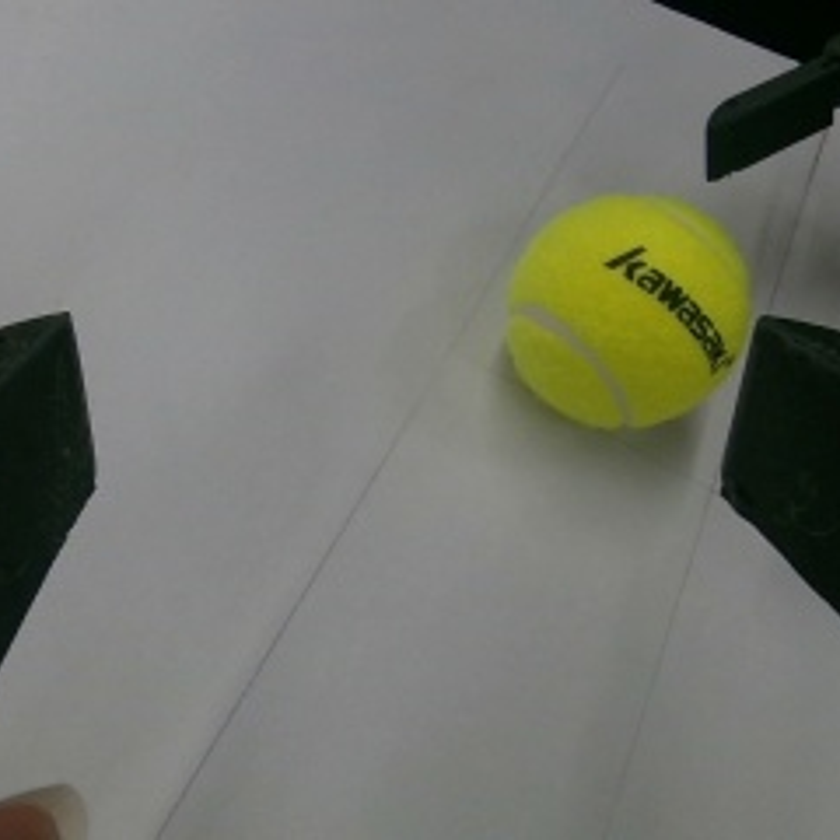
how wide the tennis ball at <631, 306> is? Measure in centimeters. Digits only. 6.1
